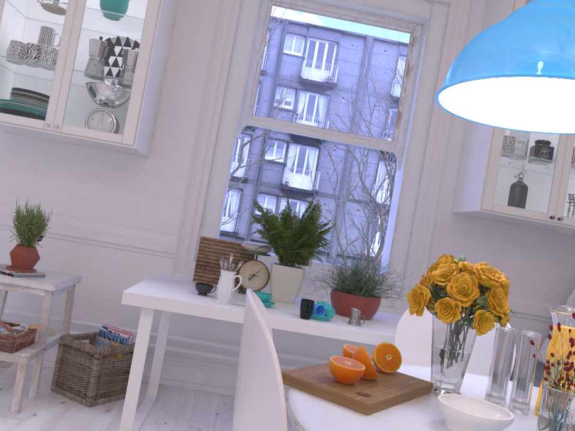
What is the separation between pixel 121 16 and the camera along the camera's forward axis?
2.80m

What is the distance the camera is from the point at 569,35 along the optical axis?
4.28ft

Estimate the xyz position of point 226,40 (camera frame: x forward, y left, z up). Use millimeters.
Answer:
(3224, 353, 1015)

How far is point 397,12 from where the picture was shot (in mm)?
3337

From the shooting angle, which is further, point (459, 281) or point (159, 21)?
point (159, 21)

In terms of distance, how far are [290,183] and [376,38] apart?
3275 mm

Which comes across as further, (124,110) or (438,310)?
(124,110)

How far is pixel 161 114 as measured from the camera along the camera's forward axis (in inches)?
126

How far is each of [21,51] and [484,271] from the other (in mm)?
2491

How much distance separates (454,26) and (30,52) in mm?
2360

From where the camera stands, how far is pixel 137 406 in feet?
8.87

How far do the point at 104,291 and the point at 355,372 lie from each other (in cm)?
230

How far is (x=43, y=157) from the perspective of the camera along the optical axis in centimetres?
315

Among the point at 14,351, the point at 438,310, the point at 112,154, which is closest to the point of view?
the point at 438,310

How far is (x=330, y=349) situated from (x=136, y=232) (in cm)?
130

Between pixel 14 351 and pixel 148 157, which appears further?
pixel 148 157

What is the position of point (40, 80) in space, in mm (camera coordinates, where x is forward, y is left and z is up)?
(2765, 1225, 672)

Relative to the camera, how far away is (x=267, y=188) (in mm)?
6578

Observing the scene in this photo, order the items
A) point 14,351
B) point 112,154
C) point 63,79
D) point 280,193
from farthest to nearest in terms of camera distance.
point 280,193, point 112,154, point 63,79, point 14,351

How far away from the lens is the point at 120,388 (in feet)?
9.05

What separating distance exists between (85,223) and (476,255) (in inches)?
89.6

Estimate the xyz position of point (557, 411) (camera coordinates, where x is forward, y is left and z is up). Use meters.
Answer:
(1.13, -0.54, -0.40)

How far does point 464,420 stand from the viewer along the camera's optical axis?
1.05 m
